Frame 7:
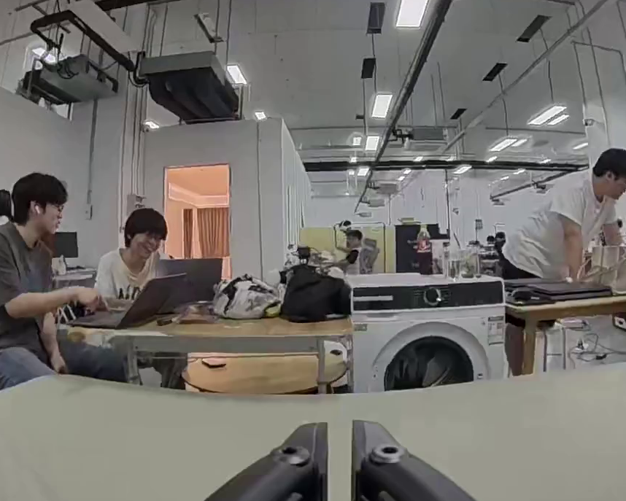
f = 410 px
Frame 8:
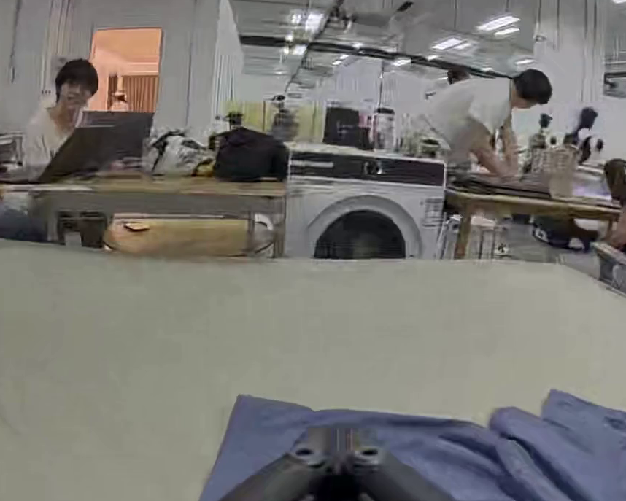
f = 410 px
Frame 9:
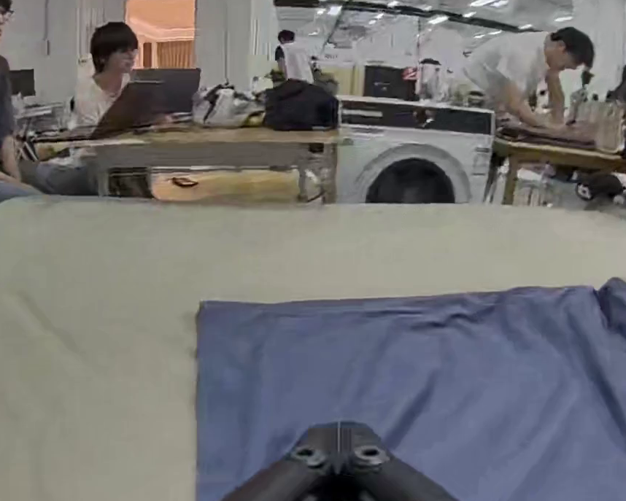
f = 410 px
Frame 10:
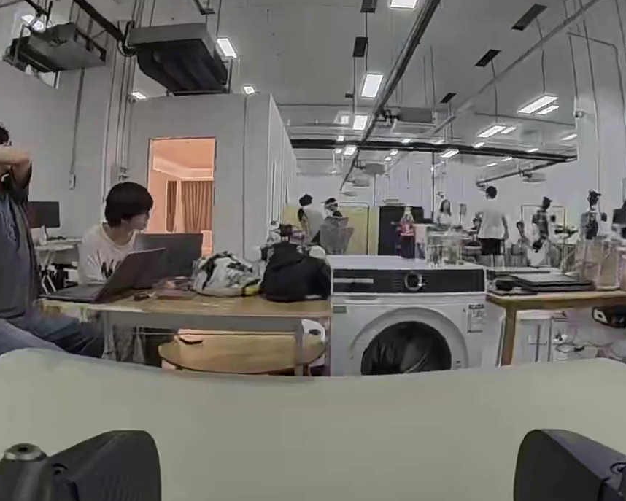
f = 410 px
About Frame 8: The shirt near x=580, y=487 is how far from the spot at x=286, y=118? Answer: 5.95 m
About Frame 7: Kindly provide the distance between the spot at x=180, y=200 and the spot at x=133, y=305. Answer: 5.67 m
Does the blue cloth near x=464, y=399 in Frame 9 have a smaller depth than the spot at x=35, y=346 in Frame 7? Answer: yes
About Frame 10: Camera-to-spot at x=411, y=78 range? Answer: 8.53 m
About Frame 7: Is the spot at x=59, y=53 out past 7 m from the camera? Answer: no
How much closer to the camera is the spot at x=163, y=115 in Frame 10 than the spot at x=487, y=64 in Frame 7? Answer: 1.97 m
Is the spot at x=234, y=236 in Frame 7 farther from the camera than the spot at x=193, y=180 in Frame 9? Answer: yes
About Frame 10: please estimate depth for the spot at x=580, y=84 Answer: 5.65 m
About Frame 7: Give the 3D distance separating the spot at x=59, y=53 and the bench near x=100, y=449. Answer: 5.57 m
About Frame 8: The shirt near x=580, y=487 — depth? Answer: 0.34 m
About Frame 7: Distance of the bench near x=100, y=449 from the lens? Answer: 0.73 m
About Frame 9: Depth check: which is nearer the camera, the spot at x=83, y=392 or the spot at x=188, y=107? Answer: the spot at x=83, y=392
